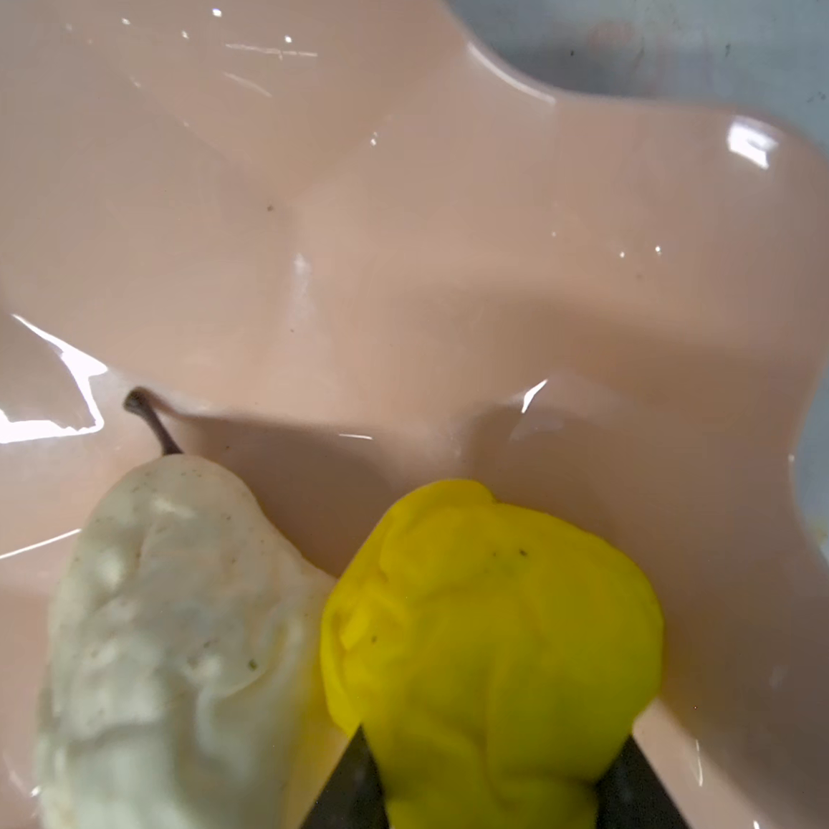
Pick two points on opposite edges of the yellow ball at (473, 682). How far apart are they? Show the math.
True size ≈ 5.5 cm
Opposite edges: (322, 621), (623, 743)
Size in pixels = √((623 - 322)² + (743 - 621)²) = 325 px
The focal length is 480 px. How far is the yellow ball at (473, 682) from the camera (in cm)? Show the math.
Depth = focal length · true size / size in pixels = 480 · 5.5 / 325 = 8.1 cm
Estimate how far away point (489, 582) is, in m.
0.080
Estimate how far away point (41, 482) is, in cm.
12.1
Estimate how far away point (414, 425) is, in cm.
11.7
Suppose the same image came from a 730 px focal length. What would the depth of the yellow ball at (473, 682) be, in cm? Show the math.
Depth = focal length · true size / size in pixels = 730 · 5.5 / 325 = 12.4 cm
